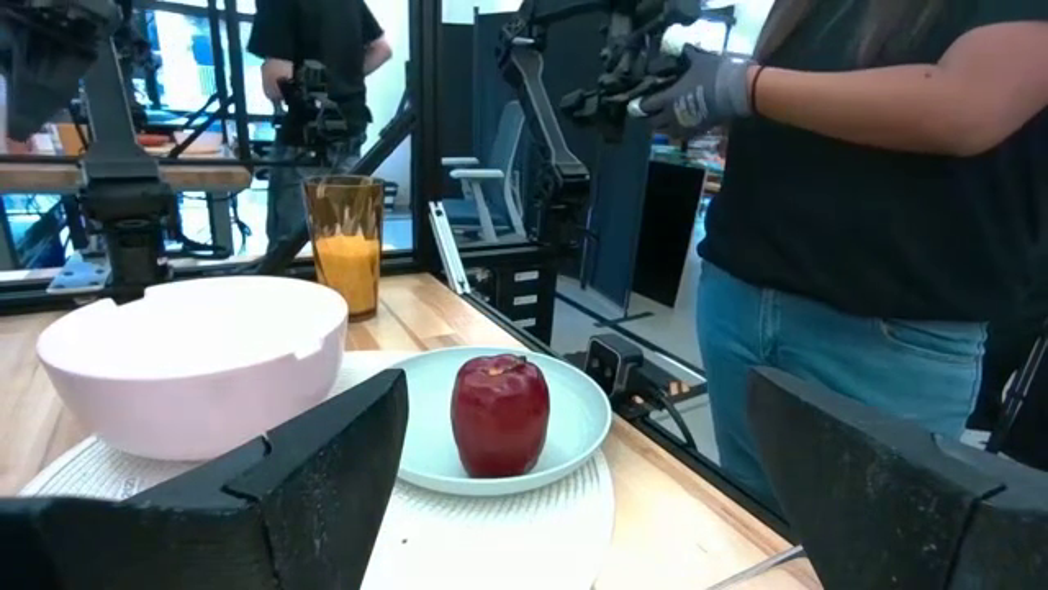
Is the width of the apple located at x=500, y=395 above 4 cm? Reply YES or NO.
YES.
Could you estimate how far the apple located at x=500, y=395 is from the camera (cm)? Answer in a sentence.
The estimated depth of the apple located at x=500, y=395 from the camera is 32.5 cm.
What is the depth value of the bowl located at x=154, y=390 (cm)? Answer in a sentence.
The bowl located at x=154, y=390 appears at a camera distance of 29.6 cm.
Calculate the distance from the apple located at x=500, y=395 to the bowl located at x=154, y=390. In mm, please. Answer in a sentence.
The distance separating the apple located at x=500, y=395 and the bowl located at x=154, y=390 is roughly 196 mm.
